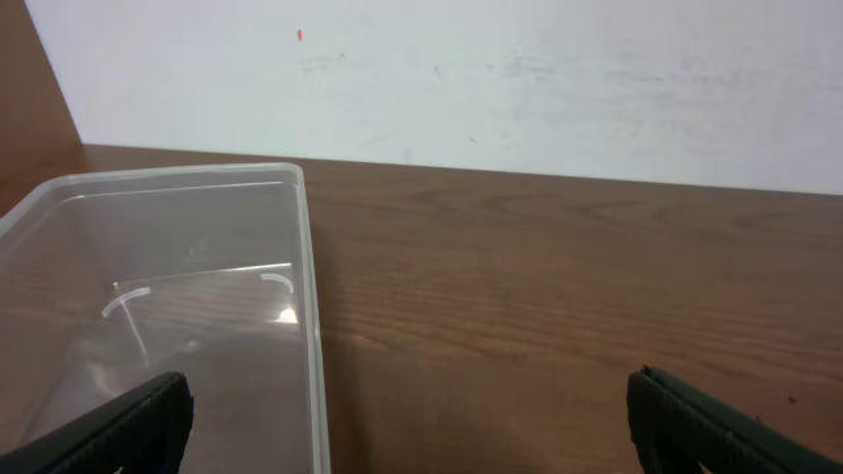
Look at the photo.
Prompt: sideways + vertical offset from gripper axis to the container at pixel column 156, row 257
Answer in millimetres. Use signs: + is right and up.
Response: -237, -108

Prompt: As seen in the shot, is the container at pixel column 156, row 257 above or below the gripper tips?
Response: above

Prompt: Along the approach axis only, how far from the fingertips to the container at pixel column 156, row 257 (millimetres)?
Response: 257

